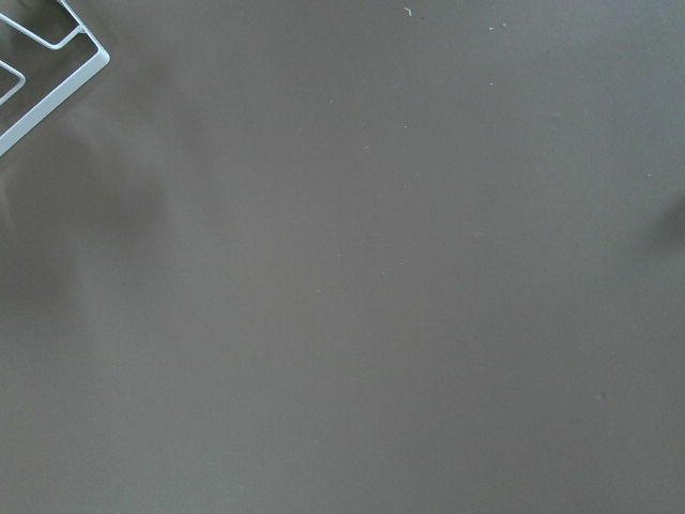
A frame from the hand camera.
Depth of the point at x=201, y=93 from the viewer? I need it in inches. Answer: 14.6 in
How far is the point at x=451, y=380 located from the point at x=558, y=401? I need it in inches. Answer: 2.9 in
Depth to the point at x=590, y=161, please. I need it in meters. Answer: 0.349 m
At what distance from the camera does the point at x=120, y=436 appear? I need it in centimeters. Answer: 35.2 cm
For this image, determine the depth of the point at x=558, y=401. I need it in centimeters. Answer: 33.7 cm
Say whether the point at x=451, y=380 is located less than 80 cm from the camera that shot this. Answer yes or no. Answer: Yes
